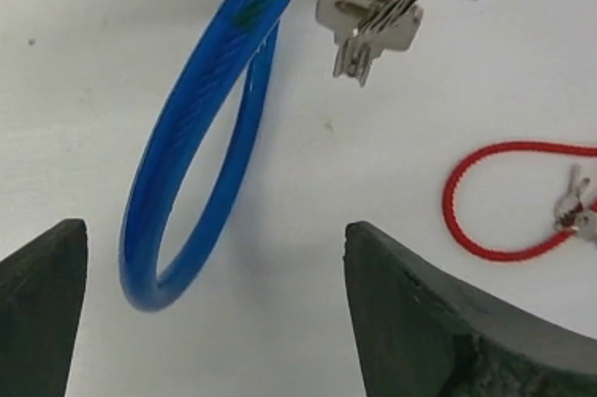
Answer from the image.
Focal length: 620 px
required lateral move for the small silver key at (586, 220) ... right
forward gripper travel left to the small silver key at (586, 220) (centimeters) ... 10
